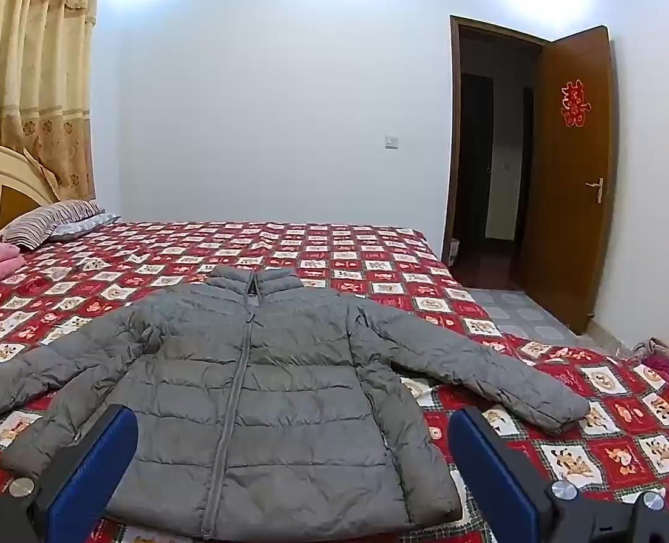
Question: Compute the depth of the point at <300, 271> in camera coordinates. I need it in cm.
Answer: About 103.9 cm.

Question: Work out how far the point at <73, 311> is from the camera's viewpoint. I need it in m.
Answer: About 0.698 m.

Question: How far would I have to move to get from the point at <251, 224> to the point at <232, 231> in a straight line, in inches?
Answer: About 7.3 in.

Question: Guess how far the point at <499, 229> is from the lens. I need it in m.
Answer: About 4.311 m.

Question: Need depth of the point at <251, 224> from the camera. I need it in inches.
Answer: About 66.7 in.

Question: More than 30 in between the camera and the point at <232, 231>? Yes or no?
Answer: Yes.

